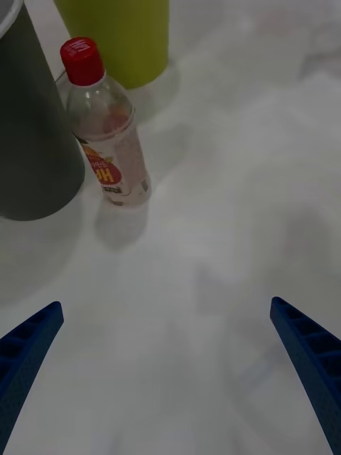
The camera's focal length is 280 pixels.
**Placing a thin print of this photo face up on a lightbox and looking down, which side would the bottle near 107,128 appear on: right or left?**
left

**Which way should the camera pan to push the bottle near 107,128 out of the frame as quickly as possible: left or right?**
right

